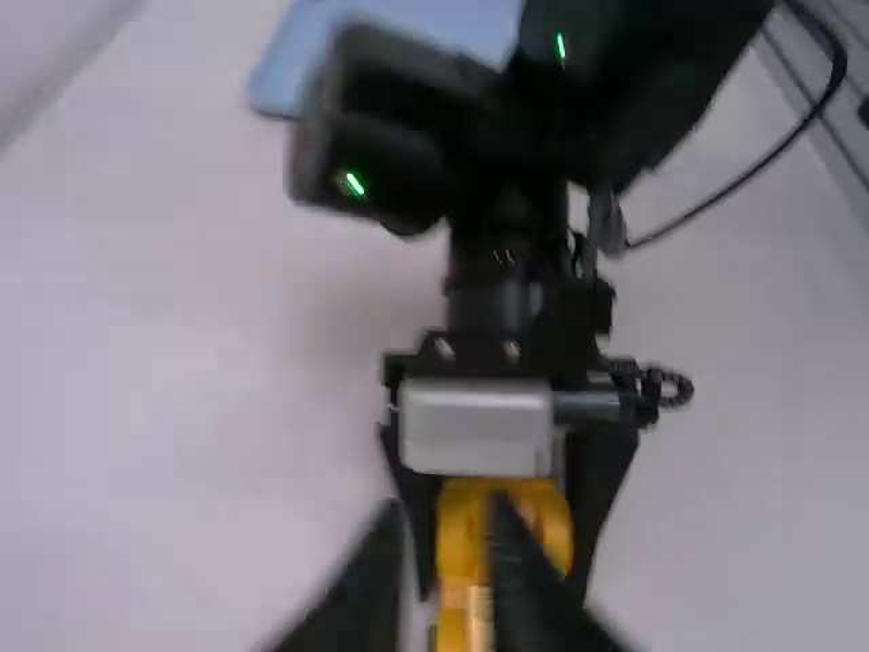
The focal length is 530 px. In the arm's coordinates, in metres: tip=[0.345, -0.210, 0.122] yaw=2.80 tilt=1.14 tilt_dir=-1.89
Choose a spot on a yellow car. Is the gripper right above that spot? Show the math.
Yellow car: at (462, 523)
Where the gripper would land: (462, 642)
Offset right in the image ≈ 0.000 m
Offset up in the image ≈ 0.044 m
Image right, in the arm's axes = (cos(yaw), sin(yaw)) = (cos(2.80), sin(2.80)) = (-0.942, 0.335)
Image up, in the arm's axes = (-sin(yaw), cos(yaw)) = (-0.335, -0.942)
Move = offset right × image right + offset up × image up = 0.000 × (-0.942, 0.335) + 0.044 × (-0.335, -0.942) = (-0.015, -0.041) m
Target = tip + move = (0.345, -0.210) + (-0.015, -0.041) = (0.330, -0.251) m
Length of the move = √((-0.015)² + (-0.041)²) = 0.044 m
Lined up (within 0.02 m)? 0.044 ≥ 0.02, so no
